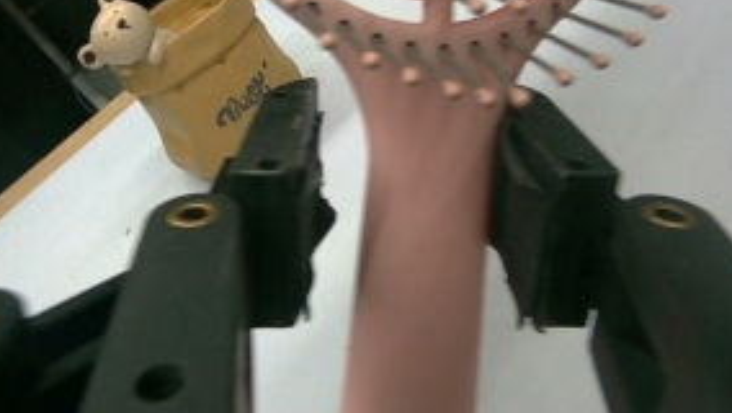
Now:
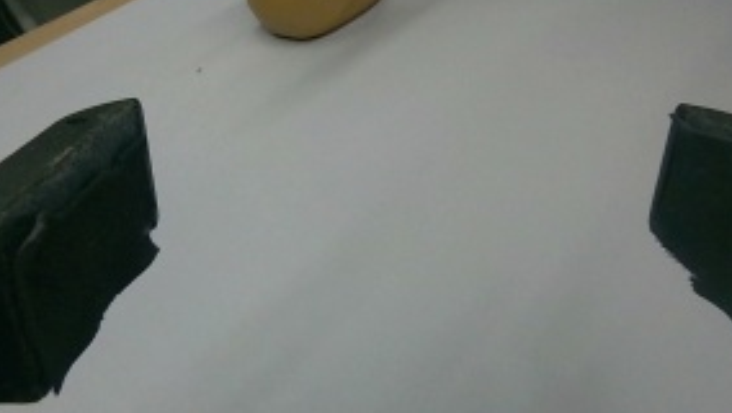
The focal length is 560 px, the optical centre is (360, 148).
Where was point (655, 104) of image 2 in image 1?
hidden
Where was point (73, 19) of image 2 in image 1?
[59, 155]
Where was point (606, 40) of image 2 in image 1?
hidden
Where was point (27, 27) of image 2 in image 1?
[101, 105]
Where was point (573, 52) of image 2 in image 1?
hidden
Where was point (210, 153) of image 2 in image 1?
hidden
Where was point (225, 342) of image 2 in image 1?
out of view
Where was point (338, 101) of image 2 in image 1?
hidden
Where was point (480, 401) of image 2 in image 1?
out of view
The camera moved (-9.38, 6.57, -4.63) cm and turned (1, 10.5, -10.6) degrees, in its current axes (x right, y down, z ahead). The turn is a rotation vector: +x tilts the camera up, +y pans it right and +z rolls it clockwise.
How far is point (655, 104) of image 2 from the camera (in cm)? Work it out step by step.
Match in image 1: hidden, so can't triangulate
Estimated depth: about 22.8 cm
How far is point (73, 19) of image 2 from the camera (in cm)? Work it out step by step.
Match in image 1: (59, 155)
Lens distortion: small
Corrected for the turn = (59, 155) rotated by (-1, -10.5, 10.6) degrees = (-85, 93)
Disparity in x = -85 - 73 = -158 px
Pixels from centre = -85 - 360 = -445 px
Depth = (focal length * move right - pixels from centre * move ahead) / disparity = (560 * (-9.38) - (-445) * (-4.63)) / (-158) = (-5252.8 - 2060.35) / (-158) = -7313.15 / (-158) = 46.3 cm
